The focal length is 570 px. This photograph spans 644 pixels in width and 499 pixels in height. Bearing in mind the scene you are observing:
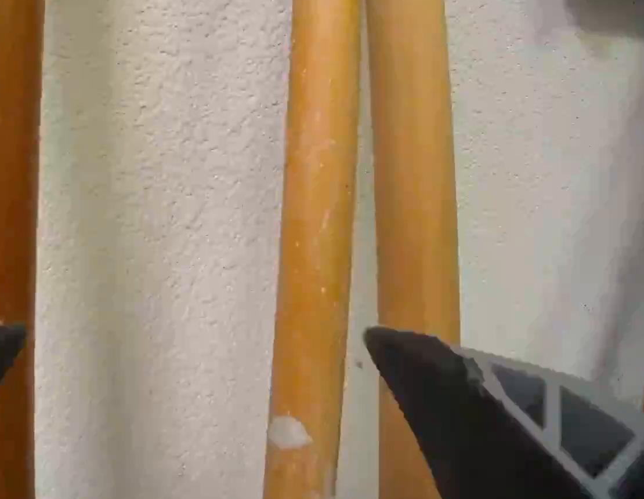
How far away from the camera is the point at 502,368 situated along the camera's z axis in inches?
3.76

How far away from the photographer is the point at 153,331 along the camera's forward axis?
0.265m

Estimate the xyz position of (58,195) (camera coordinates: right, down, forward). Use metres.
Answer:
(-0.109, -0.021, 0.222)

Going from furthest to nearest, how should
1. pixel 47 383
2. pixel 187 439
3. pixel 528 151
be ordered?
pixel 528 151
pixel 187 439
pixel 47 383

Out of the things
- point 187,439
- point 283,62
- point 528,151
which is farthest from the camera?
point 528,151

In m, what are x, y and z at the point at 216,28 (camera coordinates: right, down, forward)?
(-0.044, -0.099, 0.243)

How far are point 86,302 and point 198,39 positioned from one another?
0.425ft

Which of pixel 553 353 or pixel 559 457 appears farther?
pixel 553 353

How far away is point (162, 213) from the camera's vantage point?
25.1 cm

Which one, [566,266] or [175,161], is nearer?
[175,161]

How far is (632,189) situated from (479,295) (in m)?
0.181

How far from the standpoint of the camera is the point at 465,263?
1.232 feet

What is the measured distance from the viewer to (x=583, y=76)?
0.399 metres

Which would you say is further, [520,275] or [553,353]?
[553,353]

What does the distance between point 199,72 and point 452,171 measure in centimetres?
11.6

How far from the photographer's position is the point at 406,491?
0.219 meters

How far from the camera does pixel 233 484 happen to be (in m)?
0.318

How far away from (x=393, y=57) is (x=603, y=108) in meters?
0.276

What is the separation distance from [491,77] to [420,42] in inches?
6.15

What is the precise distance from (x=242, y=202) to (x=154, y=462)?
141mm

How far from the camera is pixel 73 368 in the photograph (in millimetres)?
246

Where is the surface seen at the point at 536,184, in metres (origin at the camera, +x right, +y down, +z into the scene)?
(0.145, -0.042, 0.397)

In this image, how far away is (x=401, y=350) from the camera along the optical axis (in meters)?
0.111
